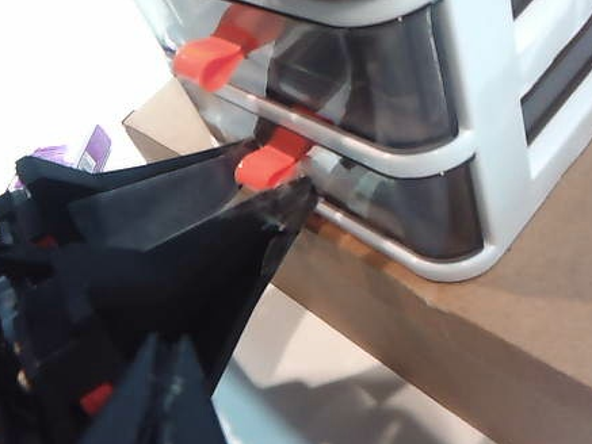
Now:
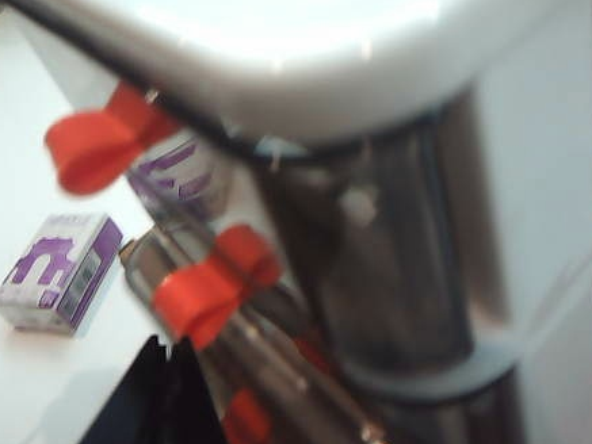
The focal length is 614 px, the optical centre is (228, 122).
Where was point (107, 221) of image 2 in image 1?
[96, 128]
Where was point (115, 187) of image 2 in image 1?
[97, 105]
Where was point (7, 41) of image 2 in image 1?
out of view
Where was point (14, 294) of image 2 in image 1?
hidden
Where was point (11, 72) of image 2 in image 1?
out of view
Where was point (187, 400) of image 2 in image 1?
on the gripper
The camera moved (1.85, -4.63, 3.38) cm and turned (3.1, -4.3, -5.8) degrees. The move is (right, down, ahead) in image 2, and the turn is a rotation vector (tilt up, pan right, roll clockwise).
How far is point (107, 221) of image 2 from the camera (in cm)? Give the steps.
In image 1: (96, 128)
Lens distortion: small
With the camera's turn undone = (96, 128) rotated by (-3.1, 4.3, 5.8) degrees = (142, 150)
Shift in y = 150 - 221 = -71 px
Pixels from centre = 150 - 122 = 28 px
Depth = (focal length * move down - pixels from centre * move ahead) / shift = (614 * (-4.63) - 28 * 3.38) / (-71) = (-2842.82 - 94.64) / (-71) = -2937.46 / (-71) = 41.4 cm
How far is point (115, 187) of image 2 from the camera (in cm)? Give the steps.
In image 1: (97, 105)
Lens distortion: small
With the camera's turn undone = (97, 105) rotated by (-3.1, 4.3, 5.8) degrees = (145, 128)
Shift in y = 128 - 187 = -59 px
Pixels from centre = 128 - 122 = 6 px
Depth = (focal length * move down - pixels from centre * move ahead) / shift = (614 * (-4.63) - 6 * 3.38) / (-59) = (-2842.82 - 20.28) / (-59) = -2863.1 / (-59) = 48.5 cm
